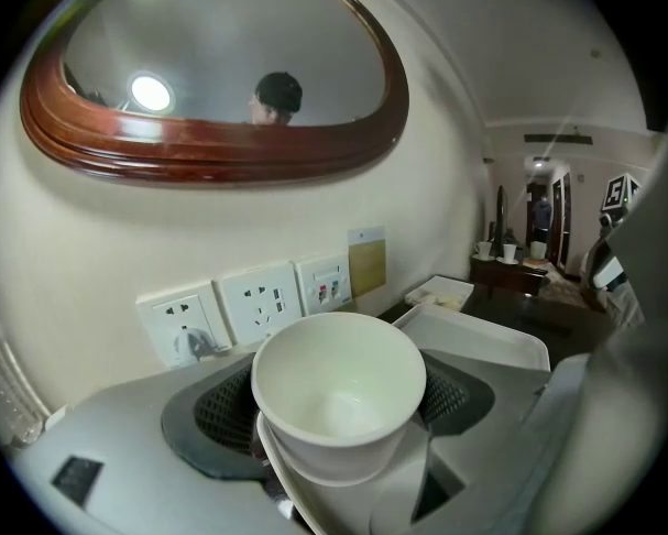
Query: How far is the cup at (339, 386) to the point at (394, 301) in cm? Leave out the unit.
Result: 30
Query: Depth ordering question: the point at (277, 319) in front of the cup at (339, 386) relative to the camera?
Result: no
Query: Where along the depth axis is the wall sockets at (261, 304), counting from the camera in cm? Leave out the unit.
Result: 19
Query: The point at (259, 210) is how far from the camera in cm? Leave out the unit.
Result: 18
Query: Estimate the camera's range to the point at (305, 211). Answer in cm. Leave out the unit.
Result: 22
